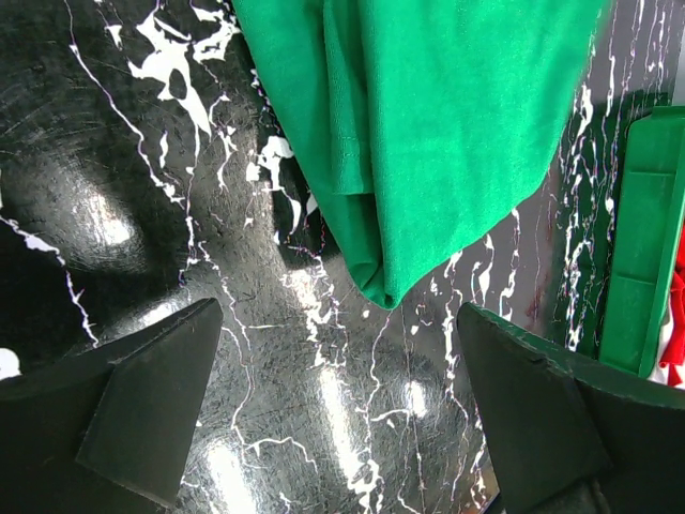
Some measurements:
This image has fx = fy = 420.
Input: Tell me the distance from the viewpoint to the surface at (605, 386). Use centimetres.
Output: Estimated at 7.8 cm.
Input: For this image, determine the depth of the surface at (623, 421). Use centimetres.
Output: Around 6.5 cm.
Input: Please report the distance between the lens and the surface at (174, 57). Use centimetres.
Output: That's 14.1 cm.
